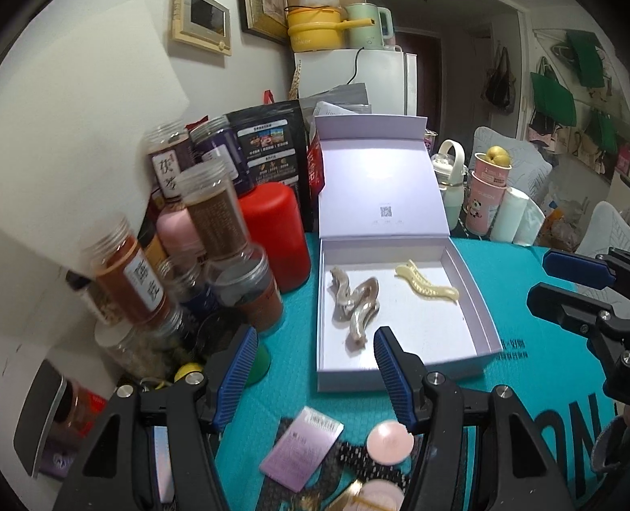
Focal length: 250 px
Prompt: depth of the spot at 474,109
I need it in cm. Leave out the unit.
Response: 197

Prompt: depth of the cream hair clip at 427,285
I need it in cm. Leave out the unit.
Response: 35

Prompt: depth of the wavy silver hair clip at 356,305
I need it in cm. Leave out the unit.
Response: 32

Prompt: depth of the round pink disc at 391,442
I need it in cm. Leave out the unit.
Response: 19

